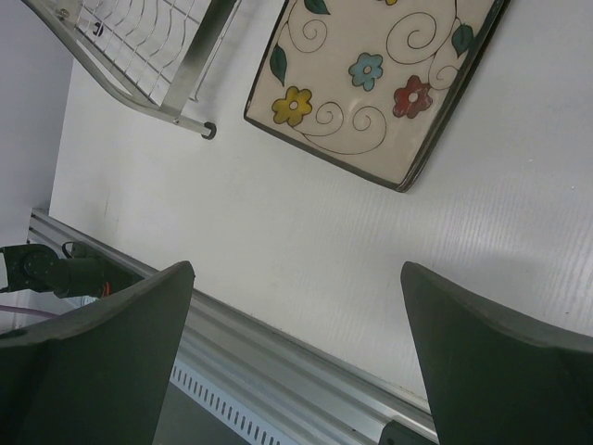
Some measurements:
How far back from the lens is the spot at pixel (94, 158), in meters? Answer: 0.653 meters or so.
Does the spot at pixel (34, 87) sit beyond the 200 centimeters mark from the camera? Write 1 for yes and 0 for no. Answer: 0
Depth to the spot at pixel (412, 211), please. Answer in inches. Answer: It's 13.2 inches away.
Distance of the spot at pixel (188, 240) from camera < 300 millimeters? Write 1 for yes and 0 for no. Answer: 0
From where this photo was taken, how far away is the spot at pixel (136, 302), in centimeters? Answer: Its depth is about 9.9 centimeters.
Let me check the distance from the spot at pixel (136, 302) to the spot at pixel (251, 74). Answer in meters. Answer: Approximately 0.410 meters.
